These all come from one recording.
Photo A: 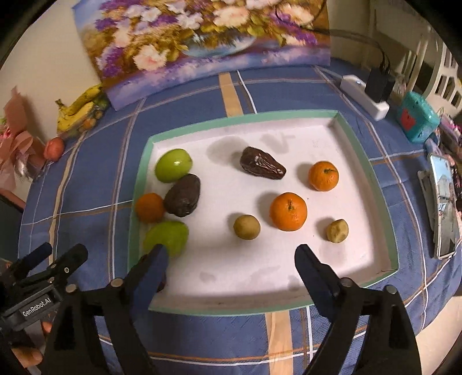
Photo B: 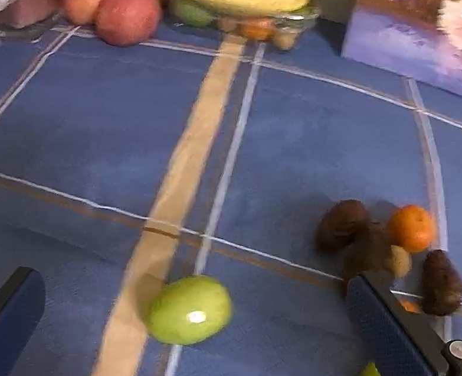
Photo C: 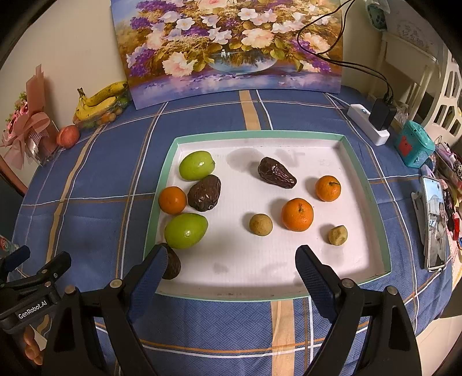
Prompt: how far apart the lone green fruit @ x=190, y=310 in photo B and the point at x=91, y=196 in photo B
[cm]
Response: They're about 12.4 cm apart.

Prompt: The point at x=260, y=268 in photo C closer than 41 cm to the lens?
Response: Yes

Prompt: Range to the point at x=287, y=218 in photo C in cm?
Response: 18.8 cm from the camera.

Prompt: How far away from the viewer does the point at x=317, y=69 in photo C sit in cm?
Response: Somewhere near 33.0 cm.

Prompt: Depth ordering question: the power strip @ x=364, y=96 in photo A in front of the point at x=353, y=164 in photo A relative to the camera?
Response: No

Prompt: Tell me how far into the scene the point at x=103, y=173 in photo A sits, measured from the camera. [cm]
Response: Around 26.7 cm.

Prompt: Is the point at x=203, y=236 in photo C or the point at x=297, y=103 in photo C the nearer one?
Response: The point at x=203, y=236 in photo C is closest.

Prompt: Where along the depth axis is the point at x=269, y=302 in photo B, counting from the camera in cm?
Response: Depth: 23.3 cm.

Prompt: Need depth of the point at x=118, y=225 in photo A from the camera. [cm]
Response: Somewhere near 21.9 cm.

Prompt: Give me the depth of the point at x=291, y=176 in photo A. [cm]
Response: Around 20.5 cm.

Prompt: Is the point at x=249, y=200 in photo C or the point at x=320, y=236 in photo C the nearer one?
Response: The point at x=320, y=236 in photo C is nearer the lens.

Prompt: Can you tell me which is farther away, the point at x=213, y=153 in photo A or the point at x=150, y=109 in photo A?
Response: Farther: the point at x=150, y=109 in photo A

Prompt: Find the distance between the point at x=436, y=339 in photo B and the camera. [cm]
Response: Its depth is about 7.2 cm.

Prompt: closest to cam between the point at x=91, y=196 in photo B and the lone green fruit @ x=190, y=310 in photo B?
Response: Going with the lone green fruit @ x=190, y=310 in photo B.

